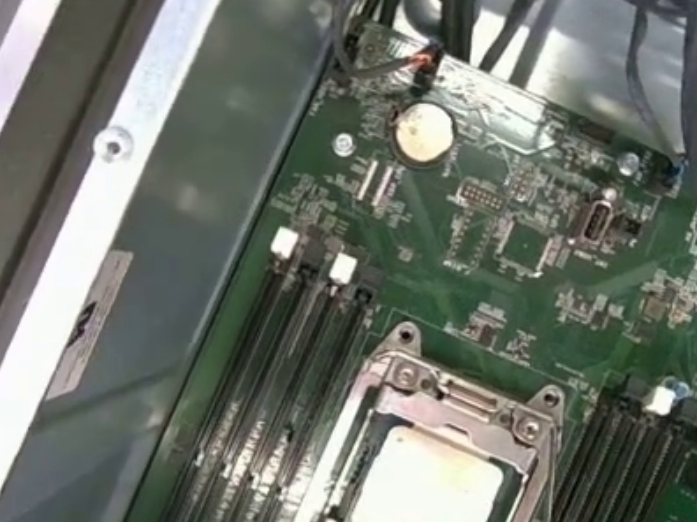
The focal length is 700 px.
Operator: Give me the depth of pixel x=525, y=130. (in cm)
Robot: 24.5 cm
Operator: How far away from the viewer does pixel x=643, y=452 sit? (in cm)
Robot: 23.5 cm
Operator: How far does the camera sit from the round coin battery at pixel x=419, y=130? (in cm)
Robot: 23.9 cm
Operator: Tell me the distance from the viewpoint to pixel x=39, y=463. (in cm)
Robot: 13.9 cm
